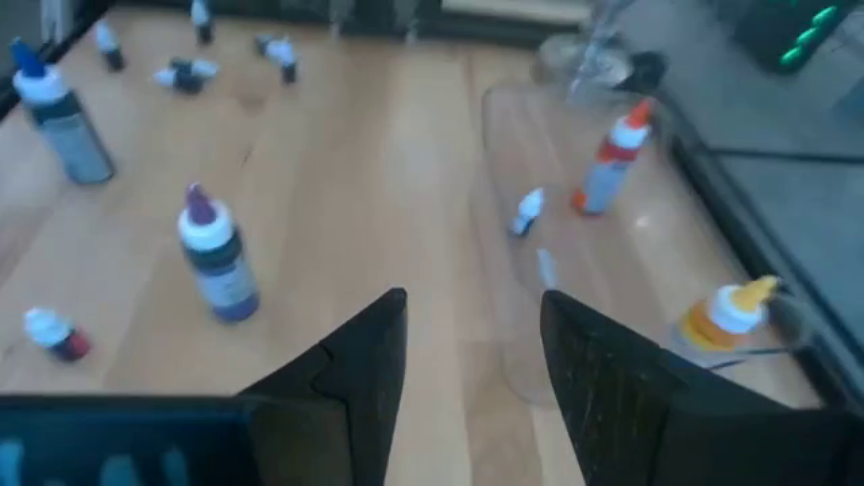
the yellow bottle seen at <724, 316> longest visible dimension	2.5 in
camera range to the yellow bottle seen at <724, 316>	10.3 in
